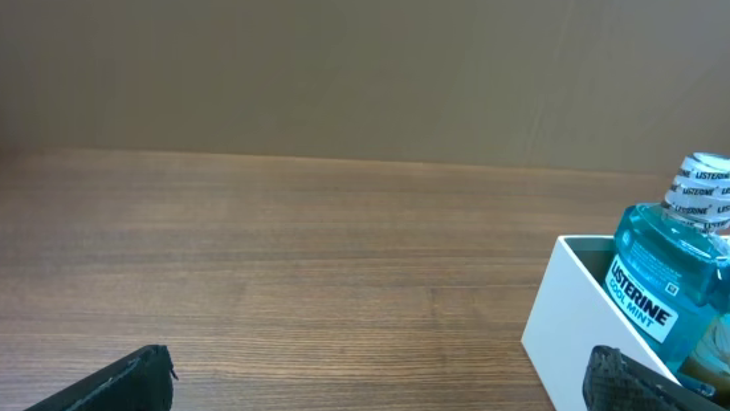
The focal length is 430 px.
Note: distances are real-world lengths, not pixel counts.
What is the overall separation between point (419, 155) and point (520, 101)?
155 mm

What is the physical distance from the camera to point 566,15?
524mm

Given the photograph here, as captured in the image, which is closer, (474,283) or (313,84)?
(474,283)

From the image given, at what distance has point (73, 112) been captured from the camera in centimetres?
57.5

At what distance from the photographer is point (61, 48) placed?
0.534 metres

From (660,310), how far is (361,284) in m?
0.228

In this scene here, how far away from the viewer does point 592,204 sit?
54.6 cm

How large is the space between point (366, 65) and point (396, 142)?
11.5cm

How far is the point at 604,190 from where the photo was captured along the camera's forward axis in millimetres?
588

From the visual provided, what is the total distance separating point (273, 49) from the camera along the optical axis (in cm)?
54.1

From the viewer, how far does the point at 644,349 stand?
0.650 ft

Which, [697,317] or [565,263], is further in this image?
[565,263]

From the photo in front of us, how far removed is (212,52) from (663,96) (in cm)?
60.4

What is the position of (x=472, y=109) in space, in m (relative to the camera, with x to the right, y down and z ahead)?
(0.147, -0.131, 0.586)

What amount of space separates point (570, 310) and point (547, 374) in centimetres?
5.8

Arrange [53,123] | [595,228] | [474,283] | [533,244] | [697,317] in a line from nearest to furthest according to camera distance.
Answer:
[697,317] < [474,283] < [533,244] < [595,228] < [53,123]

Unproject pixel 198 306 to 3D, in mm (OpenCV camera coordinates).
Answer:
(-135, 82, 351)

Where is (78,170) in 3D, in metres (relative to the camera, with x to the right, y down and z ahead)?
(-0.358, -0.044, 0.549)

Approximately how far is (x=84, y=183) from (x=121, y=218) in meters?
0.106

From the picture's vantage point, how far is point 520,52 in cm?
54.7

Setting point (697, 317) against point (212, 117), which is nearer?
point (697, 317)

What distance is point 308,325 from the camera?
0.340m

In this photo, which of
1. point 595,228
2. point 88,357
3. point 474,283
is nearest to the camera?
point 88,357
